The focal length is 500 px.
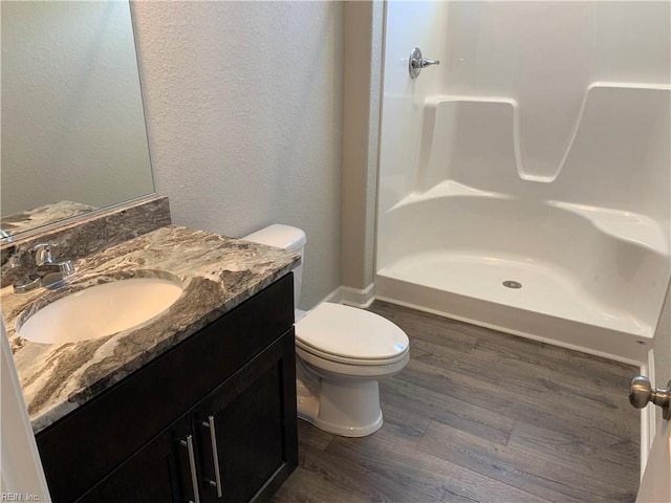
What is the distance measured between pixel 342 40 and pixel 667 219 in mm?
1827

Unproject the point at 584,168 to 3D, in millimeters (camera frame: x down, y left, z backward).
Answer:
(-497, -1485, -2992)

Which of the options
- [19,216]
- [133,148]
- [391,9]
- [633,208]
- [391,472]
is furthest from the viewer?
[633,208]

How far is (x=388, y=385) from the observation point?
2146mm

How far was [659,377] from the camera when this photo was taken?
1834 millimetres

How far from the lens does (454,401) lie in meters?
2.04

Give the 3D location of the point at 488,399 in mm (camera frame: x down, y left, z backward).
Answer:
(606, -623, -2049)

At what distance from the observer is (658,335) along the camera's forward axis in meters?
2.08

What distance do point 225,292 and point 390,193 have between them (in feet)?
5.95

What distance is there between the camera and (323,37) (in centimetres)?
214

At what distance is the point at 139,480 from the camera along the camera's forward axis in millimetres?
994

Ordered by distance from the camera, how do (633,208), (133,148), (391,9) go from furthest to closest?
(633,208)
(391,9)
(133,148)

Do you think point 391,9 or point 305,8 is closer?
point 305,8

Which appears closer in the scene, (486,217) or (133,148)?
(133,148)

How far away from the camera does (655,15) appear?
8.72 feet

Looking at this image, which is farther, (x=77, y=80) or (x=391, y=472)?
(x=391, y=472)

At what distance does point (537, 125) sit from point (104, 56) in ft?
8.50

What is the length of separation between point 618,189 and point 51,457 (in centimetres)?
305

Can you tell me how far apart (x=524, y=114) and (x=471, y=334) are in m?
1.49

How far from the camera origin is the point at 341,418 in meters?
1.86

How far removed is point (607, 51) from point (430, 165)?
1151 millimetres

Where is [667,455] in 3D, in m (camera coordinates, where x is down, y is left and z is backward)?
(0.29, -0.46, -0.70)

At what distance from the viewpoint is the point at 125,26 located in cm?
132
